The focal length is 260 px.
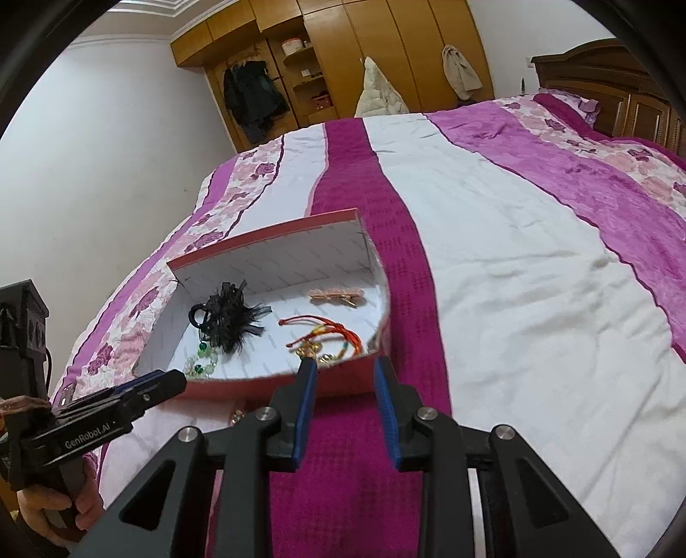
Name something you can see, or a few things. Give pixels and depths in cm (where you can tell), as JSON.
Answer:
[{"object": "bed cover", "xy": [493, 258], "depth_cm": 25.8}, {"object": "wardrobe", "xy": [343, 52]}]

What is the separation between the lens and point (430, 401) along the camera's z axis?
0.568ft

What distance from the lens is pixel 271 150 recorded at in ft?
3.419

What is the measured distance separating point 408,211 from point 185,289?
362mm

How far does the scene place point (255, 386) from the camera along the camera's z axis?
187mm

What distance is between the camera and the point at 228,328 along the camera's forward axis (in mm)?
268

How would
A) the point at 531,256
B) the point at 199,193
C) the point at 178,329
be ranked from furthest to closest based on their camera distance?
the point at 199,193, the point at 178,329, the point at 531,256

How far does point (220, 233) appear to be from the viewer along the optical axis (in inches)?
22.74

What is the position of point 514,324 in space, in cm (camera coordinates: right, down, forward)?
(14.7, 2.3, 19.1)

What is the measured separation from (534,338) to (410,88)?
8.451 ft

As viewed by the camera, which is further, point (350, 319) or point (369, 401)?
point (350, 319)

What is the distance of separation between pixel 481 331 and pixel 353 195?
408mm

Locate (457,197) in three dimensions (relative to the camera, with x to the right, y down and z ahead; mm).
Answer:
(194, -170, 393)

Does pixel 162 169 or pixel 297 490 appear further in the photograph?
pixel 162 169

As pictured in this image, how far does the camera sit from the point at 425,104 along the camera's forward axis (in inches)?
74.19

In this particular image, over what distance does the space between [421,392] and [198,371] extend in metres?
0.228

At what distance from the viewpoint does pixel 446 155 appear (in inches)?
24.55

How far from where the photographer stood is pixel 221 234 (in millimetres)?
567
